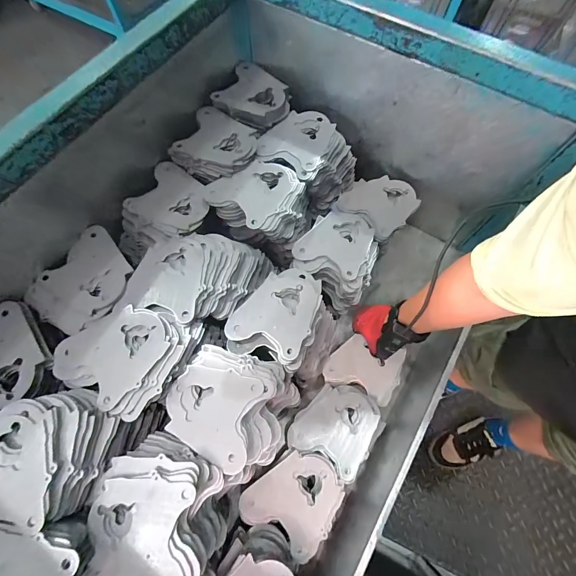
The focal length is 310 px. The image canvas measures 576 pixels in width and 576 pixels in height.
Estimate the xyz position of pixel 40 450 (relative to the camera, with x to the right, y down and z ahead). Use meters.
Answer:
(-0.328, 0.216, 0.417)

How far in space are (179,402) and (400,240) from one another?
594 mm

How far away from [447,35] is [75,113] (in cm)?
58.5

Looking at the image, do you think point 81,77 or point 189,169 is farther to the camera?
point 189,169

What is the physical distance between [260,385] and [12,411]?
0.345 meters

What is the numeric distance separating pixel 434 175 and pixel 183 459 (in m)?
0.692

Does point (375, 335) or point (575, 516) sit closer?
point (375, 335)

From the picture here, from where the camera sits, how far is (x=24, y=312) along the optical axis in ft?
1.712

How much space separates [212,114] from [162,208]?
0.258m

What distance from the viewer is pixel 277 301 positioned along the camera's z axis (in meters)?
0.555

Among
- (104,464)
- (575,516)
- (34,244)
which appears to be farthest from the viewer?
(575,516)

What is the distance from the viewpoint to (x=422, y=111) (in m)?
0.573

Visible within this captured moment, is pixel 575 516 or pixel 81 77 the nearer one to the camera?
pixel 81 77

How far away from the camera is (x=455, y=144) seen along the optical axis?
589 mm

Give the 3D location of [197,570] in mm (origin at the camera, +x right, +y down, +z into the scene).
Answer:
(-113, 356, 391)

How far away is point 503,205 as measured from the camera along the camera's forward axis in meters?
0.613

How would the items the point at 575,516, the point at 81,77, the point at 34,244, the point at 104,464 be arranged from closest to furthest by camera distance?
1. the point at 104,464
2. the point at 81,77
3. the point at 34,244
4. the point at 575,516

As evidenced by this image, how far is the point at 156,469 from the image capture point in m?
0.429

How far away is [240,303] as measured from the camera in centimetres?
56.9

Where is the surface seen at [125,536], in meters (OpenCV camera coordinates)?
(-0.212, 0.325, 0.407)

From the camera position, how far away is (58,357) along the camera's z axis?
1.635 ft

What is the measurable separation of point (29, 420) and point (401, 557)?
3.967 feet

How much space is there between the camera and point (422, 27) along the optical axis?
0.509 m
